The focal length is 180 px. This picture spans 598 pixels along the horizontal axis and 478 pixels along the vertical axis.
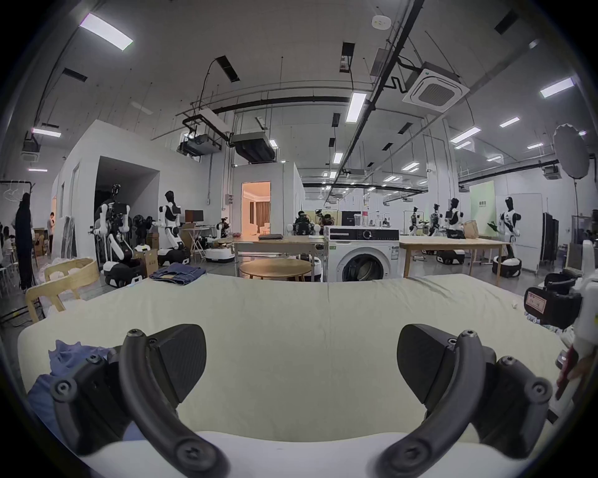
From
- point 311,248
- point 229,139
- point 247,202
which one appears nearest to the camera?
point 311,248

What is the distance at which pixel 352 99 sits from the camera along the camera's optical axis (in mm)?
2750

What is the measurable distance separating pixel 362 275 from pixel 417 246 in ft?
1.721

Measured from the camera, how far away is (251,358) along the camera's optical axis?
338 mm

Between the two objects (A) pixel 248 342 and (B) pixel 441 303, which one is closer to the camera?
(A) pixel 248 342

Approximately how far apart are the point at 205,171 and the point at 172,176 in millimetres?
1565

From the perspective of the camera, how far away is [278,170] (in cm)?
613.0

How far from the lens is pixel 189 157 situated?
15.282ft

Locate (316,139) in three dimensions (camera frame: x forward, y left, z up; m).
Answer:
(7.929, -0.851, 4.967)

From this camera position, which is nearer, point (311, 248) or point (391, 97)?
point (311, 248)

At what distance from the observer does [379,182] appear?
775.6cm

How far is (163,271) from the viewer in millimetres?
785

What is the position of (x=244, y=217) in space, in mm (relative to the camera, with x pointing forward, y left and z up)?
(6702, 2159, 881)

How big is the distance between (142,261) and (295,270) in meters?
2.395

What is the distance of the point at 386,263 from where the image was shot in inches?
51.55

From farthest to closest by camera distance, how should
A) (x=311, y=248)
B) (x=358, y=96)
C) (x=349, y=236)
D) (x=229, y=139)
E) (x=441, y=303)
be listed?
(x=229, y=139), (x=358, y=96), (x=311, y=248), (x=349, y=236), (x=441, y=303)

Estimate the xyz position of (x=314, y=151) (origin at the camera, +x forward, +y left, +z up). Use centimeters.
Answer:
(816.4, -76.1, 443.1)

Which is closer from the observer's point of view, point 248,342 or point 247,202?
point 248,342

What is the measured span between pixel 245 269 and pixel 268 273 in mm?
289

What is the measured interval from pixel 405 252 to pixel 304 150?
8.250 m

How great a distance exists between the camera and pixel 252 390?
0.243 meters

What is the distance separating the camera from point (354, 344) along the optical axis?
392mm

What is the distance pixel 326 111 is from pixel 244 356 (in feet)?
24.549
